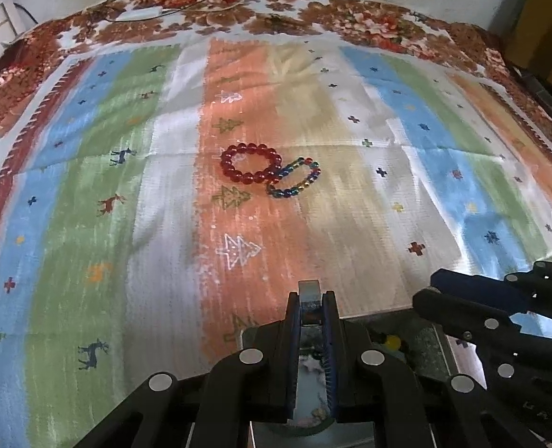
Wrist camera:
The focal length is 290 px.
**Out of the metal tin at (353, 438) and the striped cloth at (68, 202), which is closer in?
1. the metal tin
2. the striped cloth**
1

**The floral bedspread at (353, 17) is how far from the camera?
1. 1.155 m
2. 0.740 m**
2

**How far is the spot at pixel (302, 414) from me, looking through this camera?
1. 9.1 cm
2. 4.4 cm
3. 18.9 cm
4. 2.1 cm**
3

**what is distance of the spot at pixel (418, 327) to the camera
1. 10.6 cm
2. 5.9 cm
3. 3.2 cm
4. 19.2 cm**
4

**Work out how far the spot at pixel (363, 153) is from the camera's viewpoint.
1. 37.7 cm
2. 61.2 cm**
1

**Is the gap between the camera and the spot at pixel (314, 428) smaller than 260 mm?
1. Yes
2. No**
1

